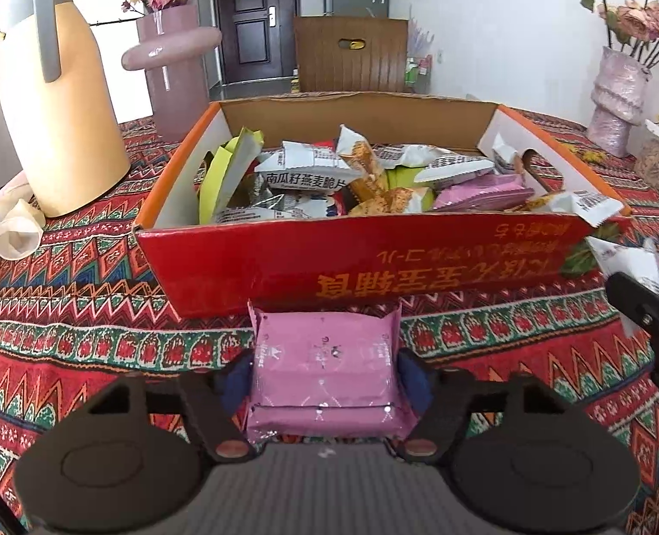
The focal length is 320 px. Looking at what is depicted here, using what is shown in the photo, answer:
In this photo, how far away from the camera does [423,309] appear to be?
188mm

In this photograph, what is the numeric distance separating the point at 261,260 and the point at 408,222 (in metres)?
0.070

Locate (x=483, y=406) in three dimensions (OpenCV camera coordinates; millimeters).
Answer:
(45, 40, 80)

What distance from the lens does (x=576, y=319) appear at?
0.177 m

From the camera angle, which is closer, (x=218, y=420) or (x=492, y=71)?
(x=218, y=420)

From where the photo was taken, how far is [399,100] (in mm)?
307

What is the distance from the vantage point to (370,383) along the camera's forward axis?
126mm

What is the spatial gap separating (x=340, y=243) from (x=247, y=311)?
0.235ft

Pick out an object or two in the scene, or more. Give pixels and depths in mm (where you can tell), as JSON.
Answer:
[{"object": "pink packet", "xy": [323, 368], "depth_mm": 130}, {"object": "red box", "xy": [366, 261], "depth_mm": 157}, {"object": "pink vase", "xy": [172, 63], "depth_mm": 325}, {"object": "cream jug", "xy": [52, 110]}]

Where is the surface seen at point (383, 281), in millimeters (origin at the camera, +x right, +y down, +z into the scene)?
(29, 7, 170)

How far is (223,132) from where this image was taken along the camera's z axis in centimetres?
28.7

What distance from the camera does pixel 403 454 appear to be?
0.189 feet

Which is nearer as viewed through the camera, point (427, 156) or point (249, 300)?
point (249, 300)

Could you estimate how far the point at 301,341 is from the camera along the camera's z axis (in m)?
0.137

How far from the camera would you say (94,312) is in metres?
0.183

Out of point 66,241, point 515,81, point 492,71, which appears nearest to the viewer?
point 66,241

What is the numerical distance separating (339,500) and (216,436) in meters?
0.032

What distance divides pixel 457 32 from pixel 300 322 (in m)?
1.805
